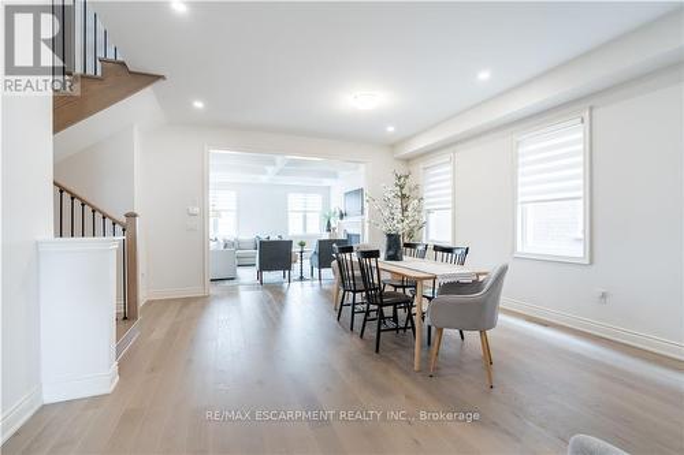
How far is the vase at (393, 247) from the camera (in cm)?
375.0
